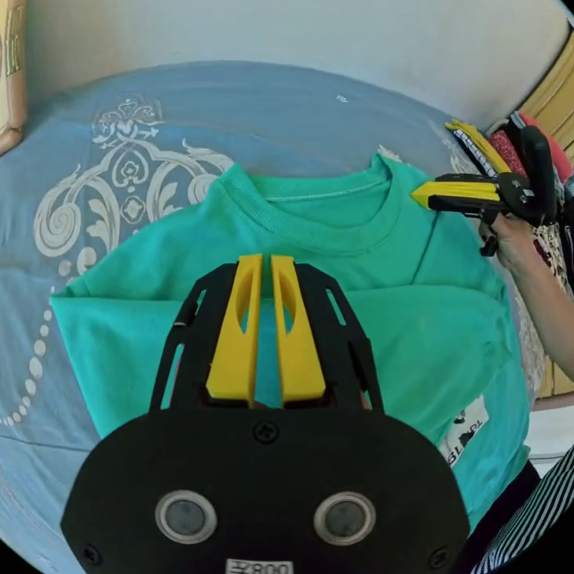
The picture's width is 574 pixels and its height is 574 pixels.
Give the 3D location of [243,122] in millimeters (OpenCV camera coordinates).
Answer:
(-65, -263, 287)

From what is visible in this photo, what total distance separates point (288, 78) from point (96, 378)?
2.087 feet

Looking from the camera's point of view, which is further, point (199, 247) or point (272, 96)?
point (272, 96)

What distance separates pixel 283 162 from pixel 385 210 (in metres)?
0.171

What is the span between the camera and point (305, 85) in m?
0.373

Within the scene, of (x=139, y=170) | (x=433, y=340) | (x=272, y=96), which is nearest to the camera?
(x=139, y=170)

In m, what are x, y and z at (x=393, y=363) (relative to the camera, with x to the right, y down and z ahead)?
(0.125, 0.090, 0.237)

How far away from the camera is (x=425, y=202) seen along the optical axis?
1.042 ft

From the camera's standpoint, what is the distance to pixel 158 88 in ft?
0.847

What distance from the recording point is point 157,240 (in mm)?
190

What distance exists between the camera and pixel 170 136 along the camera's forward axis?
0.243 metres

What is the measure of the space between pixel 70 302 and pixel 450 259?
1.731ft

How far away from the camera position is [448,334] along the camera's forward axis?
27.4 cm

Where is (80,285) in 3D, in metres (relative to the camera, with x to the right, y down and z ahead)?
(-0.202, 0.004, 0.156)

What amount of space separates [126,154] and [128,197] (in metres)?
0.082

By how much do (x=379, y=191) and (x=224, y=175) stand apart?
9.45 inches

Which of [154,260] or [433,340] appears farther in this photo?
[433,340]

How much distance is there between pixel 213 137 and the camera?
0.264 metres

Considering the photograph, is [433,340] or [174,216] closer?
[174,216]

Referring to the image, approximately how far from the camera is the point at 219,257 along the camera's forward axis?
21.9 centimetres

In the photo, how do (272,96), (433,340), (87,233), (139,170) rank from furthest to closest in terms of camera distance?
(272,96) → (433,340) → (139,170) → (87,233)

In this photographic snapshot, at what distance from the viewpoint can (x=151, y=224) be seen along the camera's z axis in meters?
0.192

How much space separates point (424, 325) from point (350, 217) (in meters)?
0.178
